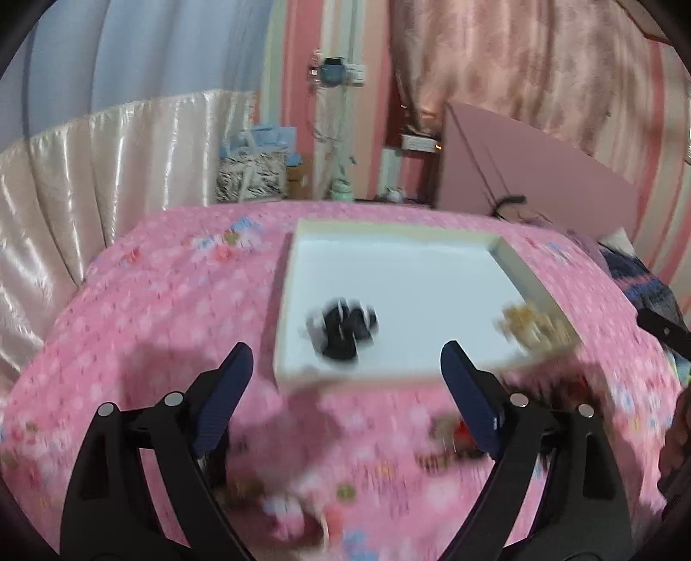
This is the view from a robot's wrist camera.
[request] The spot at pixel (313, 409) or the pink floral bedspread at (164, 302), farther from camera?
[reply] The pink floral bedspread at (164, 302)
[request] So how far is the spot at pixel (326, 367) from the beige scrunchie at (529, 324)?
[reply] Roughly 22.7 centimeters
